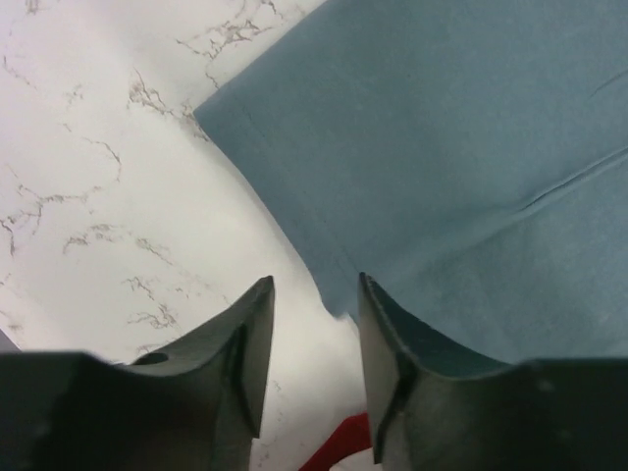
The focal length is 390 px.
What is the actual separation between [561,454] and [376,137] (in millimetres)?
177

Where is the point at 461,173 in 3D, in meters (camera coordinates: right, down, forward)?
(0.071, -0.032, 0.192)

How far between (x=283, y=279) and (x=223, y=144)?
0.268 ft

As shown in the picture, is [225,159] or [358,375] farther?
[358,375]

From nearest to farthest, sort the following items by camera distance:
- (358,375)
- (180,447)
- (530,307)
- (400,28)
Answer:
(180,447) < (400,28) < (530,307) < (358,375)

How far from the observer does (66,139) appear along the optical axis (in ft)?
0.73

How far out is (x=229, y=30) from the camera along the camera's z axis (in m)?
0.19

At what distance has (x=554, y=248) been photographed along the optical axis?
7.63 inches

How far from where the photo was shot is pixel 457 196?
195 millimetres

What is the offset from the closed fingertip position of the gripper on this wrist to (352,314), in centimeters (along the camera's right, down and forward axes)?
(2.1, 2.6, 7.1)

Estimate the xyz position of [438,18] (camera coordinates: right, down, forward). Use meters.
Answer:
(0.055, -0.101, 0.176)

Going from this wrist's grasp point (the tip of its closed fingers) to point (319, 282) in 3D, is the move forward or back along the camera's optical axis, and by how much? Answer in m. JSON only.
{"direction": "forward", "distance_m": 0.069}

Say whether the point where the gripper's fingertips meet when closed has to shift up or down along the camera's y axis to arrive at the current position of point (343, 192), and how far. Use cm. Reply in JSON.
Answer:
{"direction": "up", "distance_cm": 4.2}

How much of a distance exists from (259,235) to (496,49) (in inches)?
5.89

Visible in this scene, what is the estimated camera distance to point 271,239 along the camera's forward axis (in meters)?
0.22

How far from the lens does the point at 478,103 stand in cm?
18.2

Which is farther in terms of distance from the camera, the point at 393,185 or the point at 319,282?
the point at 319,282

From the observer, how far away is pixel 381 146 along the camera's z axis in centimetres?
19.5

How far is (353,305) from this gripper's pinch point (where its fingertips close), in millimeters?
75

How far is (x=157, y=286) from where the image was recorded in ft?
0.78

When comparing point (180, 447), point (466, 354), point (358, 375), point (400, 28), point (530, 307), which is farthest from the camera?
point (358, 375)

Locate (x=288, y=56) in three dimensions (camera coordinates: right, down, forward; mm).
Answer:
(-15, -90, 190)

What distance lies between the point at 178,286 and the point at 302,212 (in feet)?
0.30

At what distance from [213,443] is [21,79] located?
0.25 metres

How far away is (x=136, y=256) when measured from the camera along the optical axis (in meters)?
0.23

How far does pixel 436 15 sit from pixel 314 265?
0.14 meters
